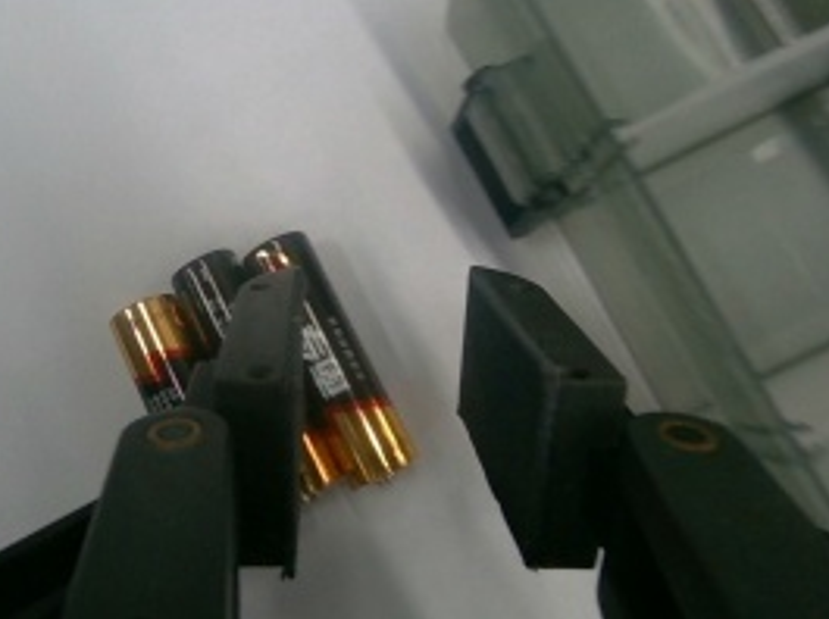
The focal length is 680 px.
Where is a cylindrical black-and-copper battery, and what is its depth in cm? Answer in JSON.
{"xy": [148, 326], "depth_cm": 12.9}
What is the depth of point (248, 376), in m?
0.074
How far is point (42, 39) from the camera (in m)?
0.154
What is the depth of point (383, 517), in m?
0.133
